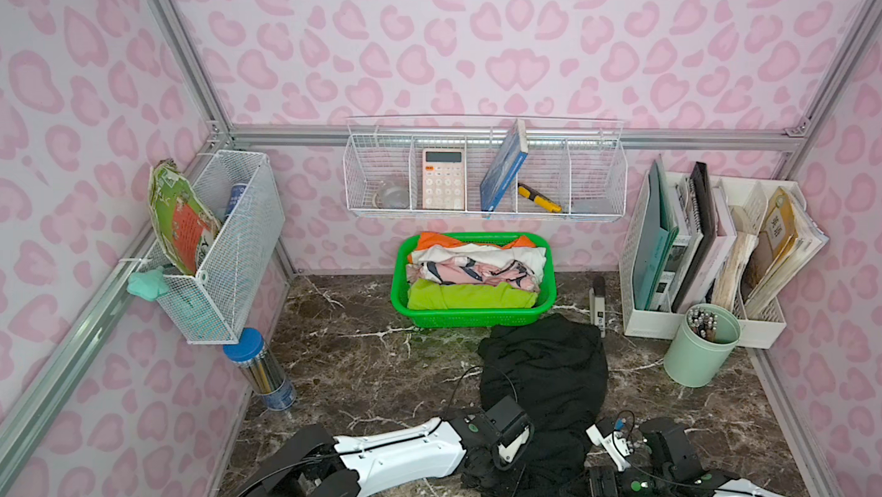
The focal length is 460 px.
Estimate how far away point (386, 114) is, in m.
0.956
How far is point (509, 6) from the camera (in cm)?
81.5
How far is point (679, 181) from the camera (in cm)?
104.0
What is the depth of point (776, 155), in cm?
102.9
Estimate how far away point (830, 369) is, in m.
0.945
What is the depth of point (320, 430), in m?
0.492
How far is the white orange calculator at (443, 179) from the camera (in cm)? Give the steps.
Edge pixels: (443, 148), (443, 210)
Actual size ~ 12.8 cm
Size in the image = 210 - 148 = 62 px
Distance = focal length * actual size / size in the image = 460 * 12.8 / 62 = 95.0 cm
